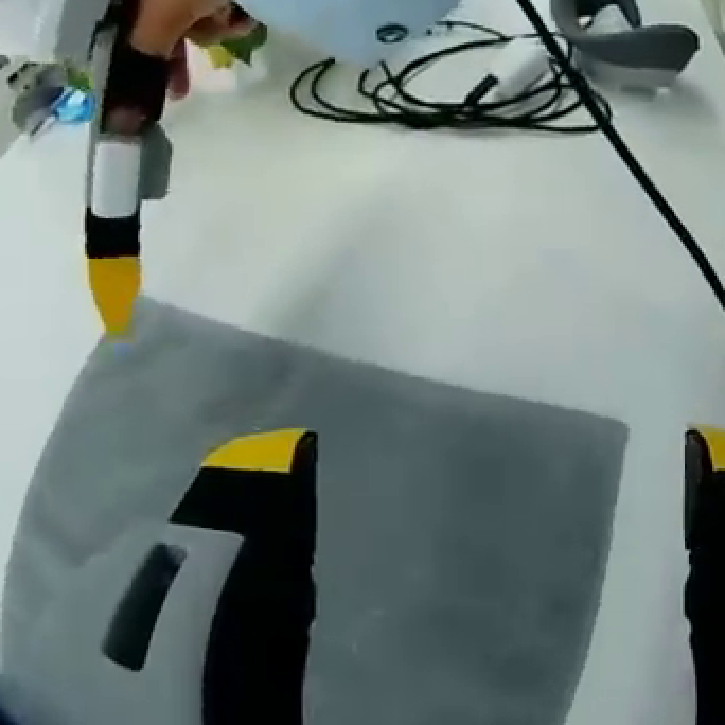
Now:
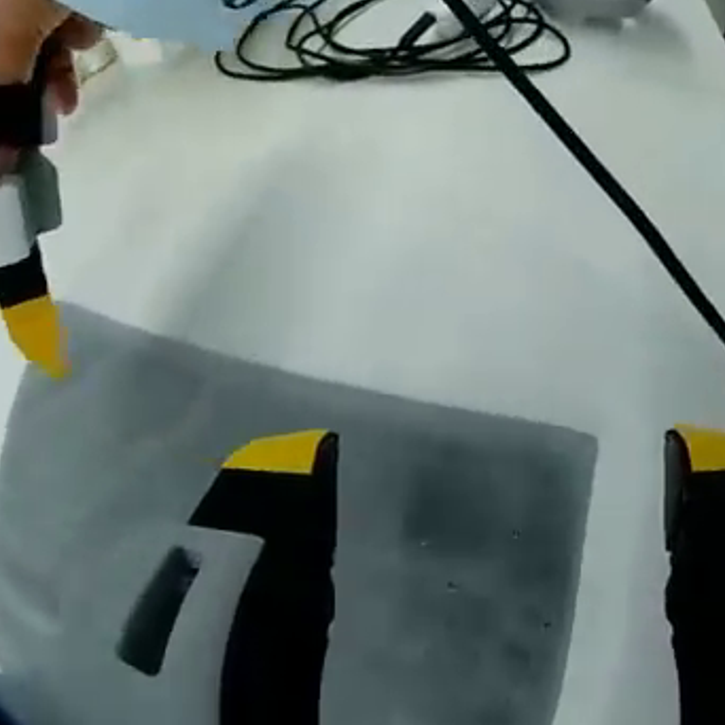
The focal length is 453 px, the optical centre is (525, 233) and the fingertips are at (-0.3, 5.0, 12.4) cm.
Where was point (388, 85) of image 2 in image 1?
[456, 136]
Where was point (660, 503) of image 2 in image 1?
[680, 500]
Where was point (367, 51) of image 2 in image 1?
[437, 105]
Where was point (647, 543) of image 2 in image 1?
[669, 538]
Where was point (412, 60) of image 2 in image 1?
[476, 116]
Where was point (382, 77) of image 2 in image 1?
[450, 128]
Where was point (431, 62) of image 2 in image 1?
[493, 119]
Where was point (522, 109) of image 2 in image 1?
[572, 164]
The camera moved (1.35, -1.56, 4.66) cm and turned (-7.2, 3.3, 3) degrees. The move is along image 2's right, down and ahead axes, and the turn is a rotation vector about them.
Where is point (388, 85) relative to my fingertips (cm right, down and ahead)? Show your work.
Match in image 1: (456, 136)
Lens distortion: too large to triangulate
Depth by eye ≈ 28.6 cm
Right of the camera ≈ -9.3 cm
Down from the camera ≈ -10.0 cm
Offset = (right, down, depth) - fingertips = (-9.3, -10.0, 28.6) - (-0.3, 5.0, 12.4) = (-9.0, -15.0, 16.2) cm
Is that point where the fingertips would close? no
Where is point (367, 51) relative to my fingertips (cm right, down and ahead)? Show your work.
Match in image 1: (437, 105)
Lens distortion: too large to triangulate
Depth by eye ≈ 28.9 cm
Right of the camera ≈ -11.2 cm
Down from the camera ≈ -12.9 cm
Offset = (right, down, depth) - fingertips = (-11.2, -12.9, 28.9) - (-0.3, 5.0, 12.4) = (-10.9, -17.9, 16.5) cm
Is that point where the fingertips would close? no
